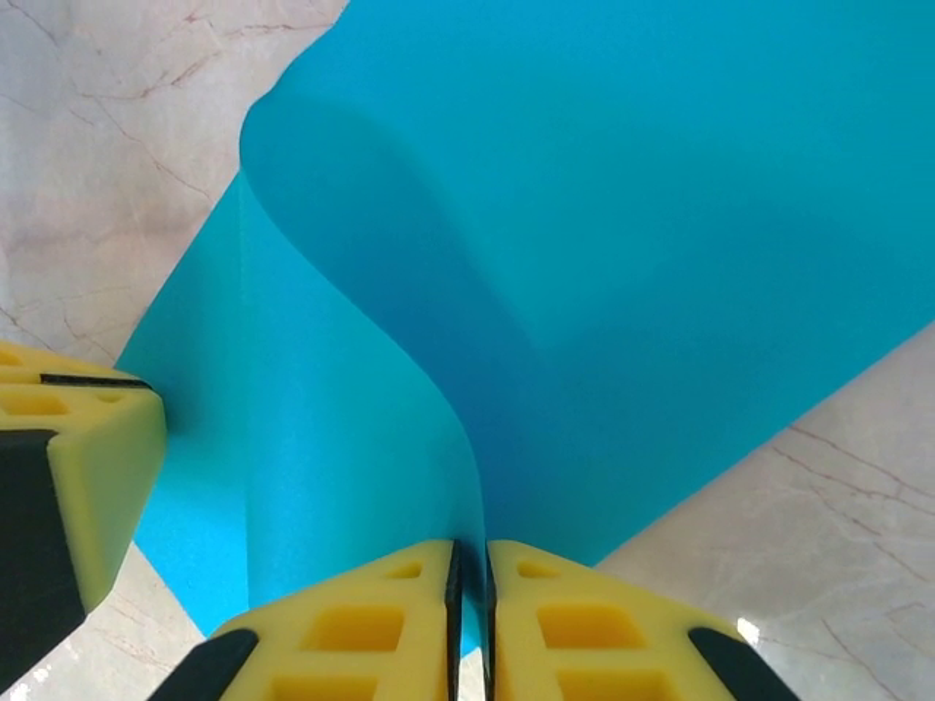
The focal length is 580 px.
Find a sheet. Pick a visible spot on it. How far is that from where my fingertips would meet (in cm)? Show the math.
Where the fingertips would meet: pixel (469, 569), depth: about 9.3 cm
Sheet: pixel (658, 219), depth: about 8.3 cm
Ahead = object depth - fingertip depth = 8.3 - 9.3 = -1.0 cm
Right of the fingertips: about 2.7 cm
Down from the fingertips: about -5.4 cm
Distance = sqrt(ahead^2 + right^2 + down^2) = sqrt((-1.0)^2 + 2.7^2 + (-5.4)^2) = 6.1 cm
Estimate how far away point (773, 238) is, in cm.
7.8
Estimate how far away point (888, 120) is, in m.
0.072
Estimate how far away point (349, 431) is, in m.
0.103
